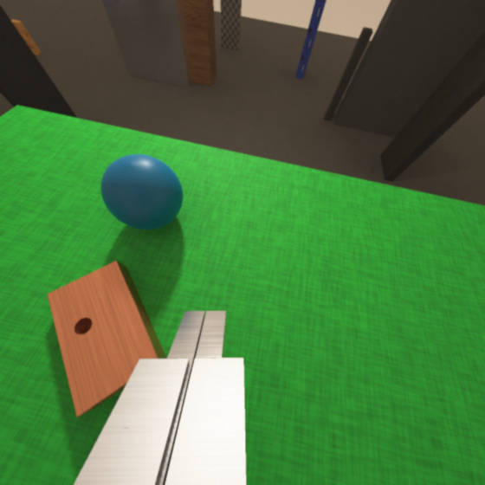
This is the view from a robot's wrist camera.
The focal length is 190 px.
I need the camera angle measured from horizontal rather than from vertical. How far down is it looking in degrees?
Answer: roughly 63 deg
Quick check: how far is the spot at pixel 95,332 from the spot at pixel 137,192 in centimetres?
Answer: roughly 10.6 centimeters
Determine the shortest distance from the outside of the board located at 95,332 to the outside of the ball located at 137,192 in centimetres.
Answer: roughly 3.1 centimeters
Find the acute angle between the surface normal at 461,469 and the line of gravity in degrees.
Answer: roughly 0 deg
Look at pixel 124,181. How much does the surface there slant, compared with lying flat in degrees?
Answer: roughly 25 deg
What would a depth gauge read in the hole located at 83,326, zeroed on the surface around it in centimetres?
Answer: roughly 1.2 centimeters
